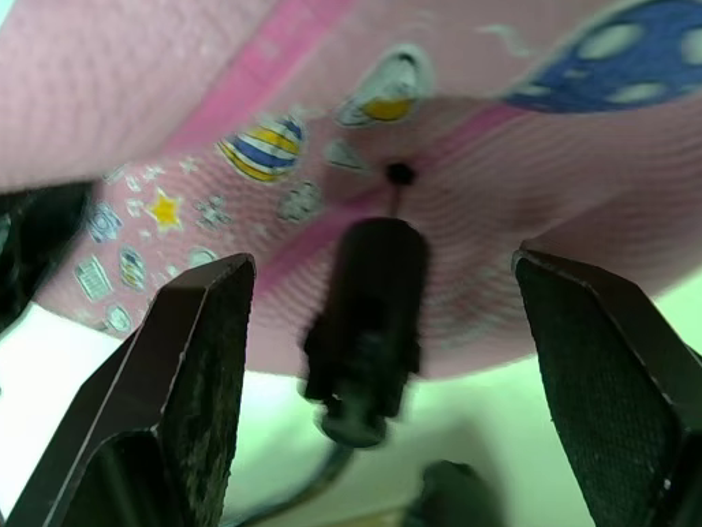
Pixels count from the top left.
(1) I want to know how far pixel column 126, row 318 is from the camera.
Solution: 14.0 cm.
(2) What is the direct line distance between pixel column 213, row 489 and pixel column 25, row 213?
Solution: 7.2 cm.
(3) Which lies at the greater depth: pixel column 572, row 343 or pixel column 131, row 253?
Solution: Pixel column 131, row 253.
(4) What depth does the camera see pixel column 213, row 489 at?
Solution: 7.6 cm.
(5) Need depth of pixel column 209, row 232 from the camera.
Solution: 13.0 cm.
